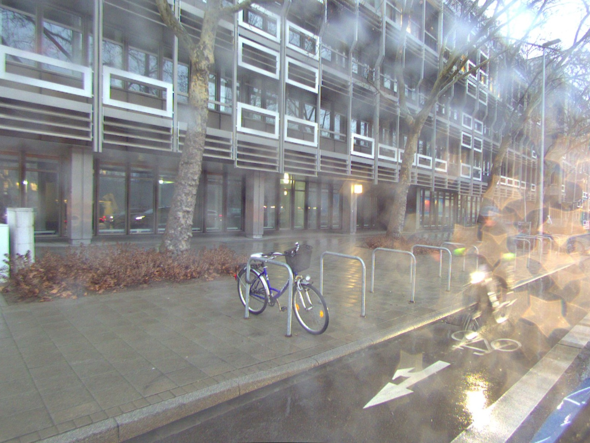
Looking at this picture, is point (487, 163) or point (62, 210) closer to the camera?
point (62, 210)

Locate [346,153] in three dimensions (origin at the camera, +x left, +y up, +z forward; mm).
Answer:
(-2713, 3461, 19288)

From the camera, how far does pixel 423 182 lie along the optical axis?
25.6 meters

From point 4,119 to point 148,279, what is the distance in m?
7.35

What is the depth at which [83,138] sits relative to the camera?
34.1 feet

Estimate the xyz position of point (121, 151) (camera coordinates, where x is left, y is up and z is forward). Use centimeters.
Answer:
(615, 239, 1272)

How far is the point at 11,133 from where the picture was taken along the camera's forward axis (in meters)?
10.0

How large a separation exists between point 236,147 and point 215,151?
1.03m

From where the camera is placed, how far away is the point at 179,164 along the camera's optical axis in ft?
27.3

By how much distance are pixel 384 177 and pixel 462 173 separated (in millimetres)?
11711

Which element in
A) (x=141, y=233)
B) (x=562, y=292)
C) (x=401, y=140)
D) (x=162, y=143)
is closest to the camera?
(x=562, y=292)

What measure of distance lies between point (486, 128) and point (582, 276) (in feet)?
81.6

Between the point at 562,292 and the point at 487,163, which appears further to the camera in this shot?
the point at 487,163

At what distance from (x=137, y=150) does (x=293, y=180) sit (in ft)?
37.1

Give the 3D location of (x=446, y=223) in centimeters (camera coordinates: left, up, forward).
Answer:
(-1258, -17, 3102)

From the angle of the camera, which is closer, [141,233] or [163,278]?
[163,278]

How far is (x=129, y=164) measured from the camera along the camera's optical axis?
50.3 ft

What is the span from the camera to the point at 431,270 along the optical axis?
9.83 metres

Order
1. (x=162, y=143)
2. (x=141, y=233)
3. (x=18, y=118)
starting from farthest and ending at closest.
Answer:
(x=141, y=233), (x=162, y=143), (x=18, y=118)

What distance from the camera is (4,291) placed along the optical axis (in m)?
5.78

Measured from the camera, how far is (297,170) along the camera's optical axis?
16.9 metres

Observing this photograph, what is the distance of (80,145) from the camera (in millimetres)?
11671

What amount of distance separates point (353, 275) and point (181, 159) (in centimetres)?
475
